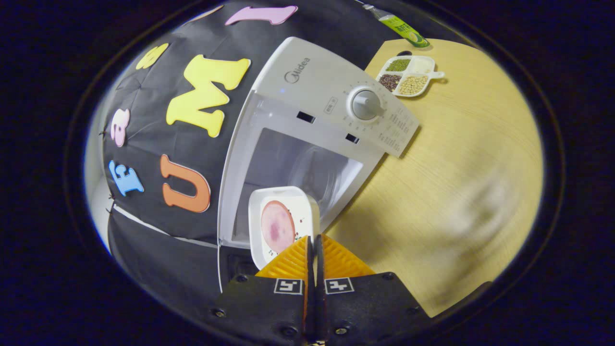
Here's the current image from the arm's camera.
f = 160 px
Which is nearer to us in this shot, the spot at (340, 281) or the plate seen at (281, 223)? the spot at (340, 281)
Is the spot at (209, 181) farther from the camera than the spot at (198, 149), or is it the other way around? the spot at (209, 181)
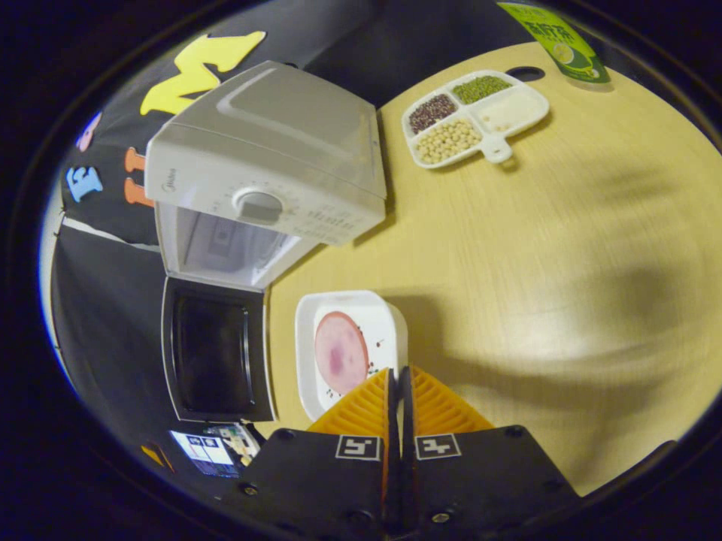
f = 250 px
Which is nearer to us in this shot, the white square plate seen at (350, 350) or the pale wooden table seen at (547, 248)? the pale wooden table
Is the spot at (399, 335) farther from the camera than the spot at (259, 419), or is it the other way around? the spot at (259, 419)
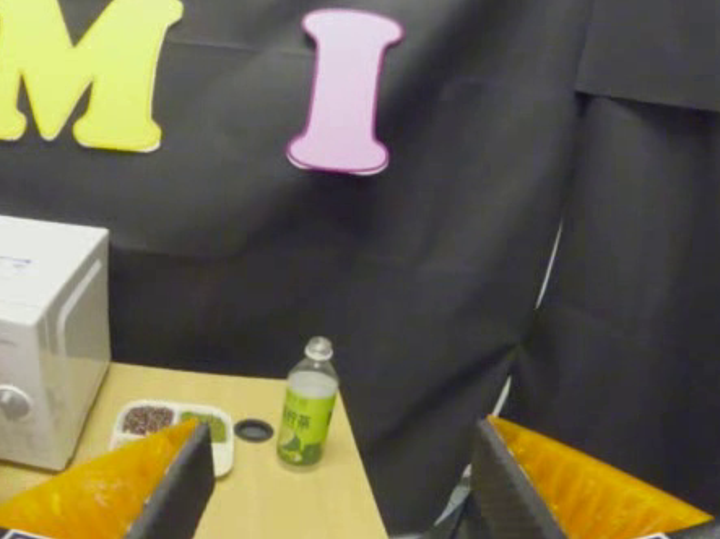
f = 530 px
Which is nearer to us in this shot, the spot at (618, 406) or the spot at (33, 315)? the spot at (33, 315)
